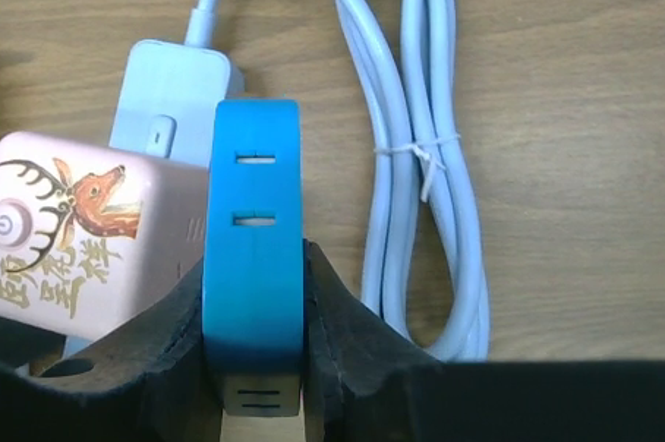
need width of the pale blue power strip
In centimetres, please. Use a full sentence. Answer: Edge to edge, the pale blue power strip spans 1.7 centimeters.
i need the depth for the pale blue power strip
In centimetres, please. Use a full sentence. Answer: Relative to the camera, the pale blue power strip sits at a depth of 9.7 centimeters.
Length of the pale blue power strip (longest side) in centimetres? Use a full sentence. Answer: Based on the photo, the length of the pale blue power strip is estimated at 6.2 centimeters.
